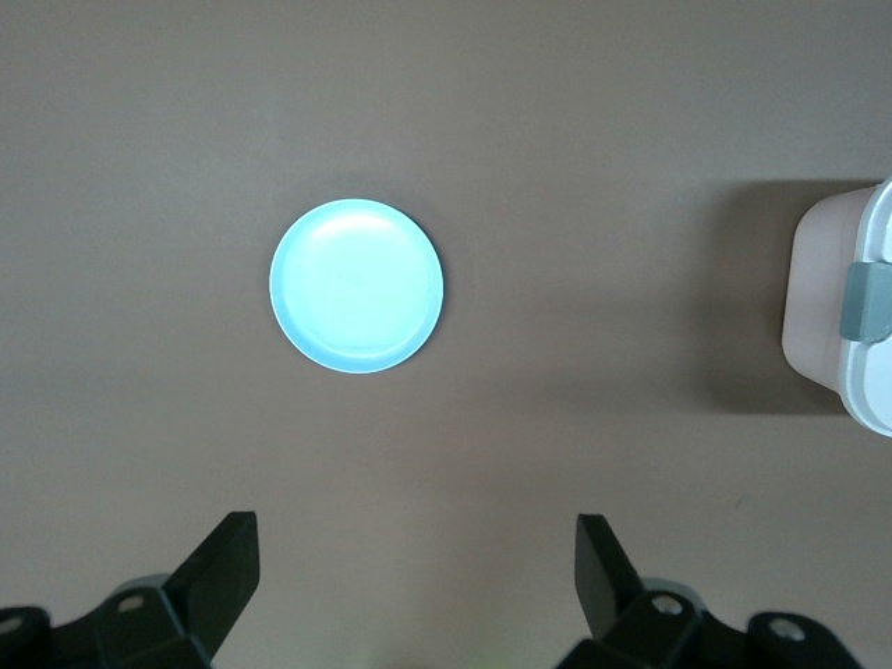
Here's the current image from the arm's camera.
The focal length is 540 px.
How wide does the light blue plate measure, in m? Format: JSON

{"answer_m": 0.185}

